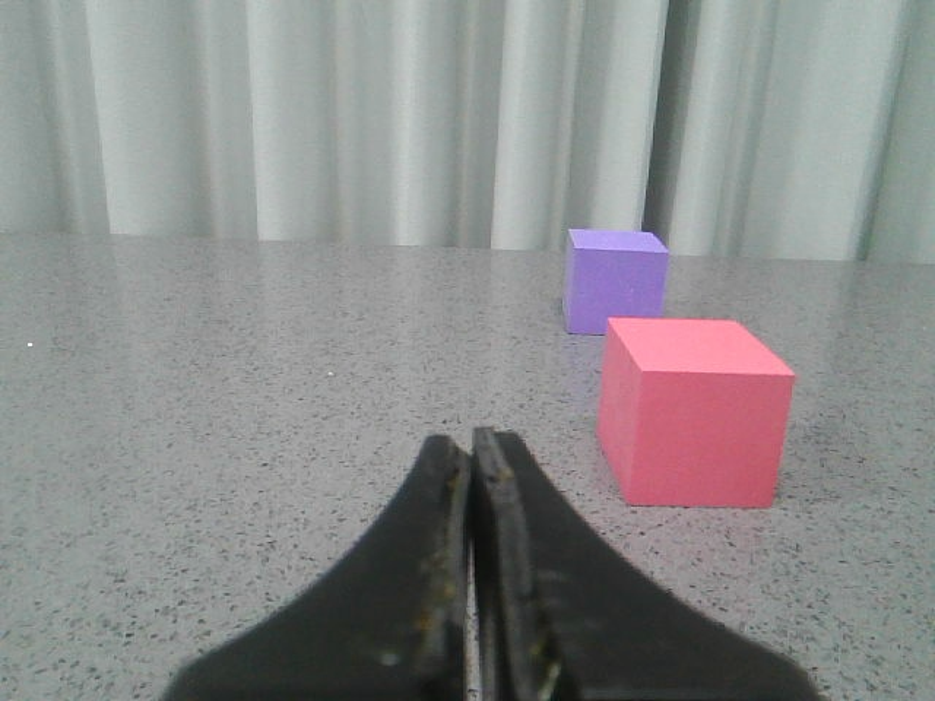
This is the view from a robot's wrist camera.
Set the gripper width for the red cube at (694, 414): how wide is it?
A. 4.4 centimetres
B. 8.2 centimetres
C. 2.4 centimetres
B.
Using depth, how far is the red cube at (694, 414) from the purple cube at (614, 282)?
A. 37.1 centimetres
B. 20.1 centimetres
B.
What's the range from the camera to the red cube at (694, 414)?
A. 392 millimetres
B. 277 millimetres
B.
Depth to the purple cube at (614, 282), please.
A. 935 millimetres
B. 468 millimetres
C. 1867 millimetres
B.
